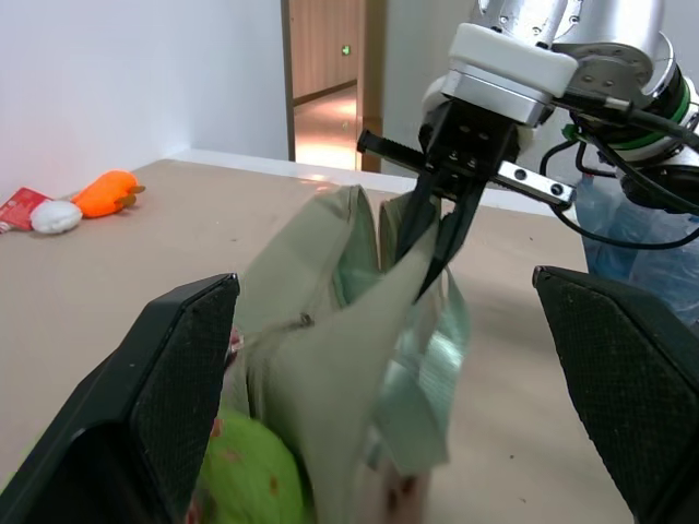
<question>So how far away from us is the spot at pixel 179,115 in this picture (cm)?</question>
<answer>Around 85.1 cm.</answer>
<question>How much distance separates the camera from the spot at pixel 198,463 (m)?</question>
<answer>Around 0.076 m.</answer>
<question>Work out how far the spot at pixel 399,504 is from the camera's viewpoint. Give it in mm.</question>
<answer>Around 255 mm.</answer>
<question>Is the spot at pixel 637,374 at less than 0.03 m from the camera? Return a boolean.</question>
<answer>False</answer>
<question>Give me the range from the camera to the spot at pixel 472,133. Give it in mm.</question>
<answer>Around 219 mm.</answer>
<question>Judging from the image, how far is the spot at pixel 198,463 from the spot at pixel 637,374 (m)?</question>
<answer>Around 0.075 m.</answer>
